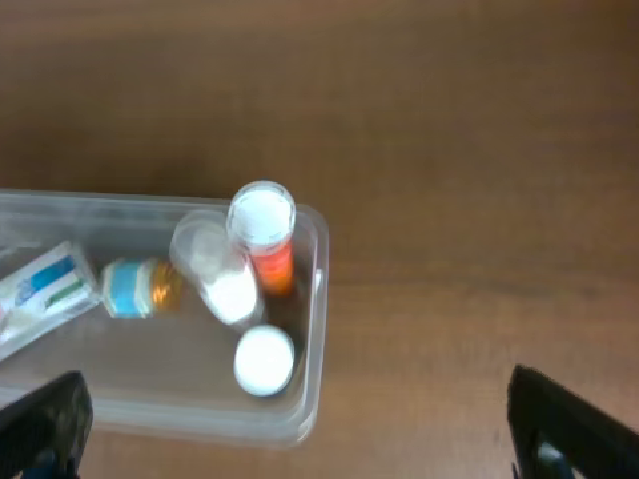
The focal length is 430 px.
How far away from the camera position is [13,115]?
15.99 inches

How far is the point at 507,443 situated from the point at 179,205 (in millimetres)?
280

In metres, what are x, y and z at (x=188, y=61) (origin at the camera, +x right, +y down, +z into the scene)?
(-0.131, -0.178, 0.420)

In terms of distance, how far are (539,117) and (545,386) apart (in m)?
0.365

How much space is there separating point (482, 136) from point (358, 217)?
132mm

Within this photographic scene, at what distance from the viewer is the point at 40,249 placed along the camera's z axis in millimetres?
363

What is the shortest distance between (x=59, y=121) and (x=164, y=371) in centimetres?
26.8

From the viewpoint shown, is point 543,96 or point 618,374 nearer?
point 618,374

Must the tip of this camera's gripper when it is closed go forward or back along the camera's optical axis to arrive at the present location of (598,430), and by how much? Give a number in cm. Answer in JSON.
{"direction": "back", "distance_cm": 2.1}

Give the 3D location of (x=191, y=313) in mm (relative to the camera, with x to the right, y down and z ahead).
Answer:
(-105, 60, 344)

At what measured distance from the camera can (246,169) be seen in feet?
1.256

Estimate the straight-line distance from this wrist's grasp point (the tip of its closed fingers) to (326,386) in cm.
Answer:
24.5

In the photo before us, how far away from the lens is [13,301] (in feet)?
1.014

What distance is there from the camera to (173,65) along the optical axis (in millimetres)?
419

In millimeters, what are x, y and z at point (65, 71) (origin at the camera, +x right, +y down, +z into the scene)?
(-261, -174, 420)

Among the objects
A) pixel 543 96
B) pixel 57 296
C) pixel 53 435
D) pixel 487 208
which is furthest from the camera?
pixel 543 96

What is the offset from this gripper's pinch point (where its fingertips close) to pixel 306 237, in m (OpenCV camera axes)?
(0.000, -0.036, 0.169)

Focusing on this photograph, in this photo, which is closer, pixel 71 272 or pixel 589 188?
pixel 71 272

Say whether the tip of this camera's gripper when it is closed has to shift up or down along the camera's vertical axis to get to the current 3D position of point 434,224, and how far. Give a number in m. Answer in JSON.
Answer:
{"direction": "up", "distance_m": 0.047}

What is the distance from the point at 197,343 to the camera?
337 mm

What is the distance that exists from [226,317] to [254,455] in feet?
0.432

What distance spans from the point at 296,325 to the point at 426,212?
14.3 cm

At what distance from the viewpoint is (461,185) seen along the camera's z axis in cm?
37.4

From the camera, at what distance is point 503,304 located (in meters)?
0.344

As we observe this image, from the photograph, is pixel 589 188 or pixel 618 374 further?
pixel 589 188

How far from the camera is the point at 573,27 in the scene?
42.0 cm

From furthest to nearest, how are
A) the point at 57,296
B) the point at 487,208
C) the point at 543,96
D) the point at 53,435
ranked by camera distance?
the point at 543,96
the point at 487,208
the point at 57,296
the point at 53,435
